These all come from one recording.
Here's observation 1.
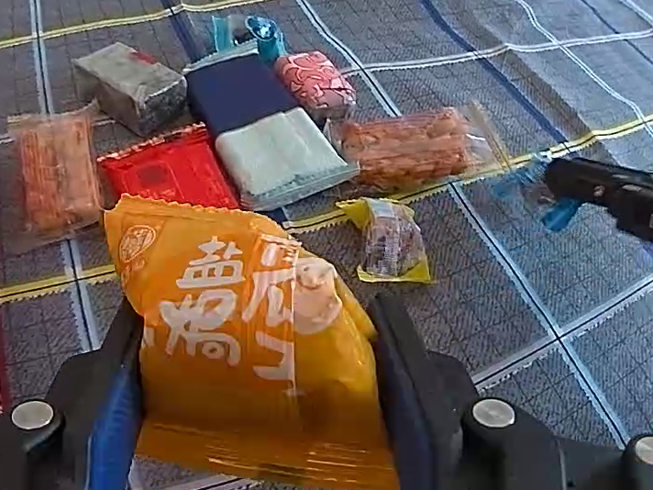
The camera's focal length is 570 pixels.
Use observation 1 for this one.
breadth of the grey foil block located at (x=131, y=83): 0.053 metres
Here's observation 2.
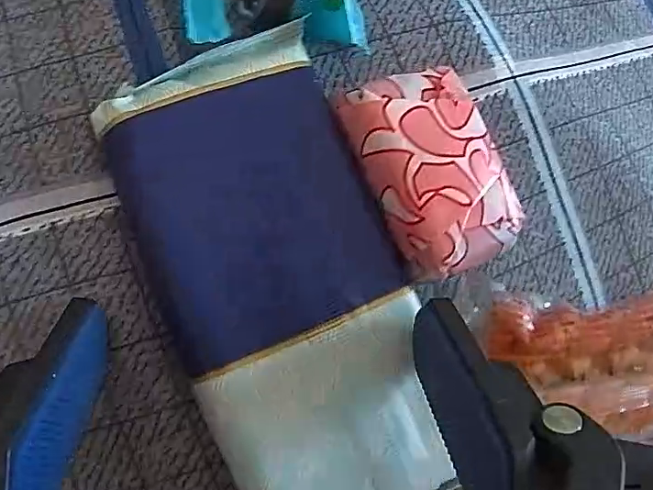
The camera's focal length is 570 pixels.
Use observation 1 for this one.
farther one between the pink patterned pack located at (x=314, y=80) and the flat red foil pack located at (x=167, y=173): The pink patterned pack
